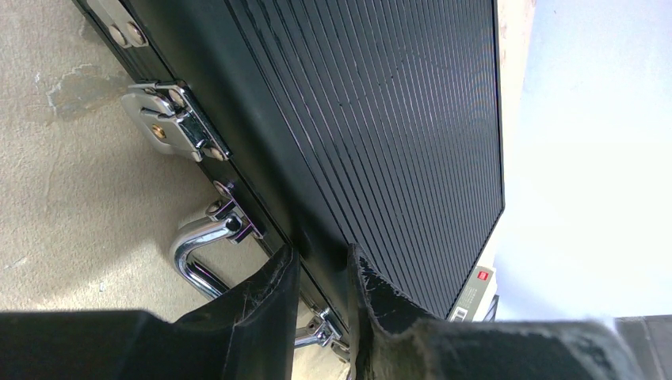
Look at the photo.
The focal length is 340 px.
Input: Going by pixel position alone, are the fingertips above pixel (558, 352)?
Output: Yes.
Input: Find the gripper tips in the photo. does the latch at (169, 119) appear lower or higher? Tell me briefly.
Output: In the photo, the latch at (169, 119) appears higher than the gripper tips.
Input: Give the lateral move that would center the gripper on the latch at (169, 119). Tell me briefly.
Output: About 4.5 cm to the left.
